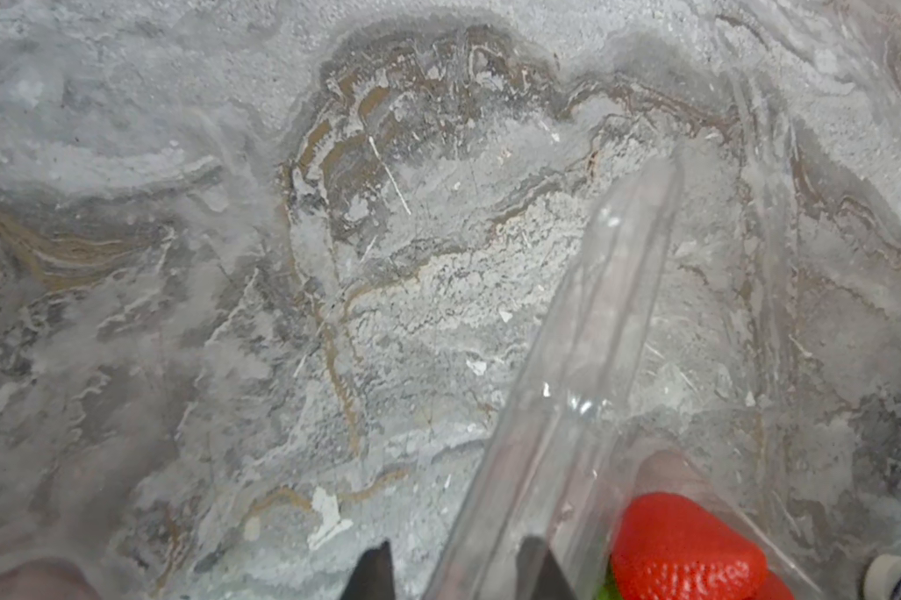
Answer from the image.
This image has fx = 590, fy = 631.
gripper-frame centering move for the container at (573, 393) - Right by 1.6 inches / down by 1.9 inches
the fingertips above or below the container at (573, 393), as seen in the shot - Below
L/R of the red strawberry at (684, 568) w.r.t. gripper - Right
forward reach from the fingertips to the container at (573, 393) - 3.7 inches
